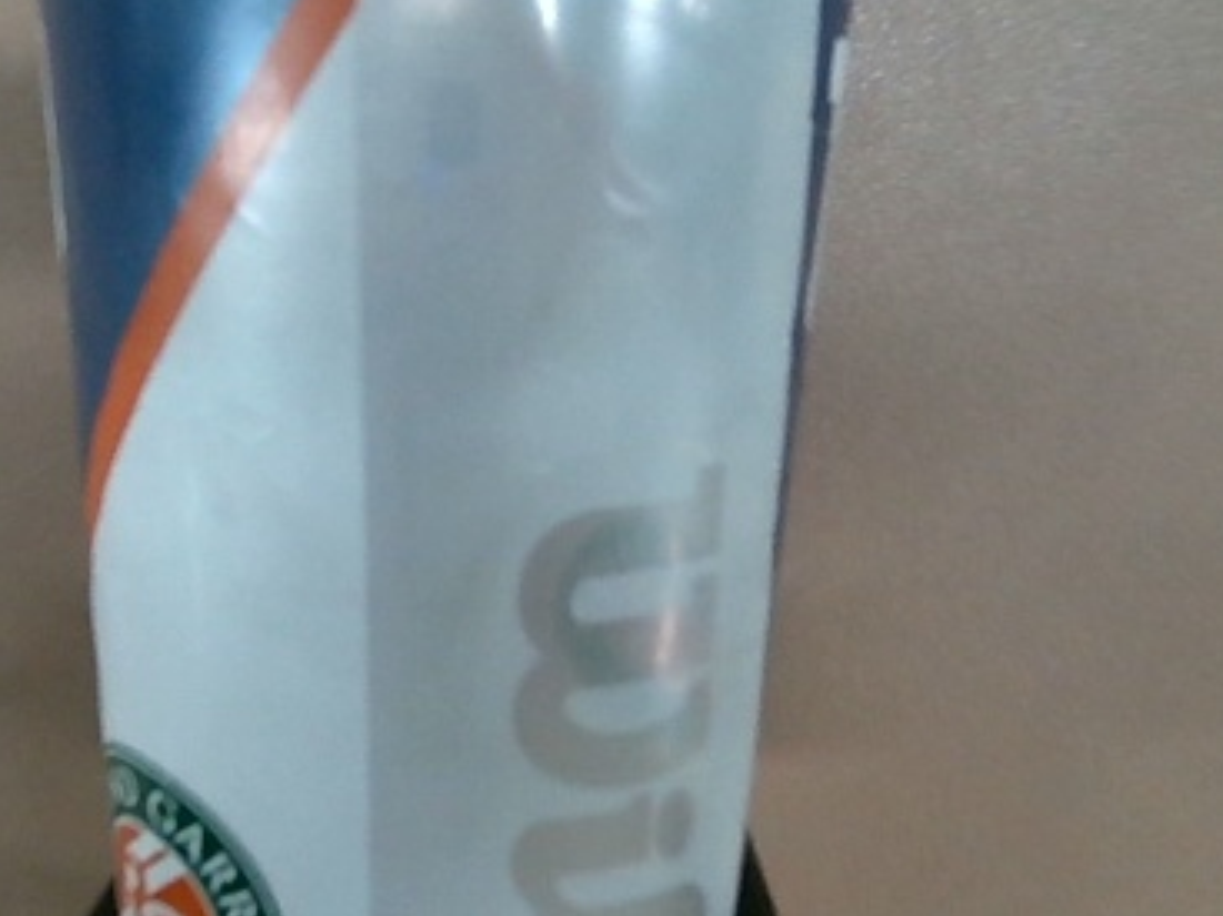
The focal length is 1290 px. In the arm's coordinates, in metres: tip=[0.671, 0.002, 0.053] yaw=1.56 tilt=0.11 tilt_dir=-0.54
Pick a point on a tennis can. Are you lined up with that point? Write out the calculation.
Tennis can: pixel (458, 391)
Going straight down, the gripper lands at: (481, 680)
Offset right in the image ≈ 0.009 m
Offset up in the image ≈ 0.073 m
Image right, in the arm's axes = (cos(yaw), sin(yaw)) = (cos(1.56), sin(1.56)) = (0.011, 1.000)
Image up, in the arm's axes = (-sin(yaw), cos(yaw)) = (-1.000, 0.011)
Move = offset right × image right + offset up × image up = 0.009 × (0.011, 1.000) + 0.073 × (-1.000, 0.011) = (-0.073, 0.010) m
Target = tip + move = (0.671, 0.002) + (-0.073, 0.010) = (0.598, 0.012) m
Distance to move = √((-0.073)² + 0.010²) = 0.074 m
Lined up (within 0.02 m)? 0.074 ≥ 0.02, so no
